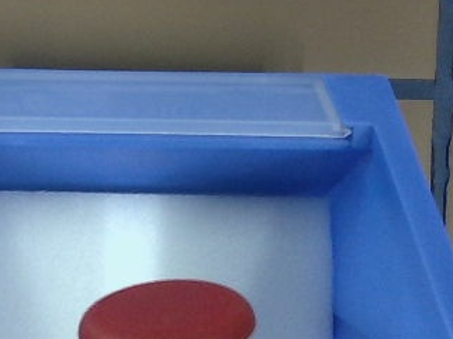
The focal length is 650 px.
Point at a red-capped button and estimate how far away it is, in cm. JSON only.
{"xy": [163, 331], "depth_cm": 15.1}
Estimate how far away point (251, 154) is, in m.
0.226
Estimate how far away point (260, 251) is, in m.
0.265
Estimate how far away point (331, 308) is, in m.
0.268
